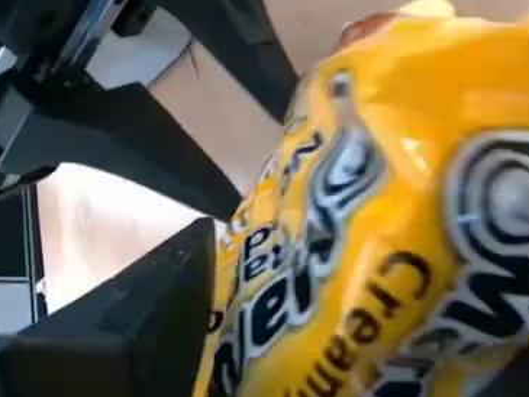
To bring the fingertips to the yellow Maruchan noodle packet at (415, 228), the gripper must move 0.7 centimetres to the right, 2.6 centimetres up and 4.3 centimetres back.
